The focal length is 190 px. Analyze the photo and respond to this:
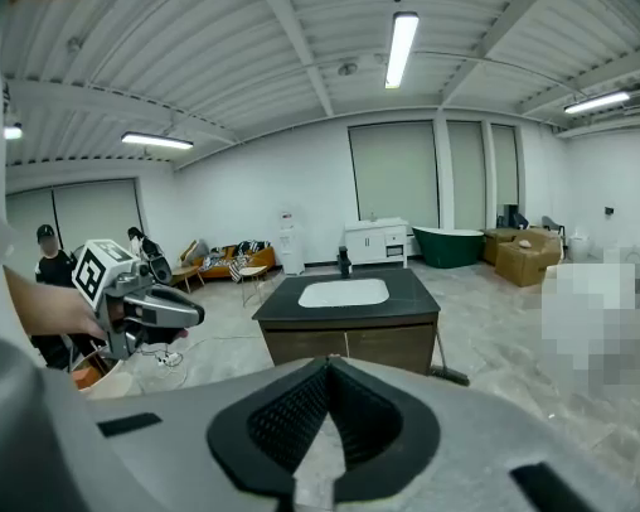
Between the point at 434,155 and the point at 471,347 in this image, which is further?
the point at 434,155

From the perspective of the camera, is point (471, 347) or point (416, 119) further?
point (416, 119)

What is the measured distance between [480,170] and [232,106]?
14.434ft

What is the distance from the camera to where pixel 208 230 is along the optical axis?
162.32 inches

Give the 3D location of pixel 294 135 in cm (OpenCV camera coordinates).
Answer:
(-49.9, -226.9, 326.2)

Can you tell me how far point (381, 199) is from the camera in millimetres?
3355

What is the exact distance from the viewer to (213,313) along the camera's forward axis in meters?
2.503

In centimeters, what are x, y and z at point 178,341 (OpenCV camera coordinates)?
(-172.2, 100.8, 188.5)

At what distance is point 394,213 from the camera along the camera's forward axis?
3373mm

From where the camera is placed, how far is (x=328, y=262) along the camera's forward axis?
3.807 m

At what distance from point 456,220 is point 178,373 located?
4.642m

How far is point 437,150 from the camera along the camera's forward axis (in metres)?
2.838

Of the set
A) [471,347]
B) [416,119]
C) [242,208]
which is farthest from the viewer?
[242,208]

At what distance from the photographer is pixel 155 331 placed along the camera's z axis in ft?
0.747

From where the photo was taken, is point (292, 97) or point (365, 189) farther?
point (365, 189)

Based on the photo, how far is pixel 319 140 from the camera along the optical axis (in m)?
3.217

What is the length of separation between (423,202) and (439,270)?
132.3cm

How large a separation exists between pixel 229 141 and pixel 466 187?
458.0 cm

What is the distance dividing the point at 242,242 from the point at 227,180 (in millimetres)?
1370

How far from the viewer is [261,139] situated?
337.9 cm

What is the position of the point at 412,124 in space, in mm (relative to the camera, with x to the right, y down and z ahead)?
(1652, -2413, 2862)

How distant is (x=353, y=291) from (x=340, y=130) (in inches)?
128.11

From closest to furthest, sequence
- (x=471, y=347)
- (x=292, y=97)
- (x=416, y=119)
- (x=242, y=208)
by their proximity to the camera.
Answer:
(x=471, y=347) → (x=292, y=97) → (x=416, y=119) → (x=242, y=208)
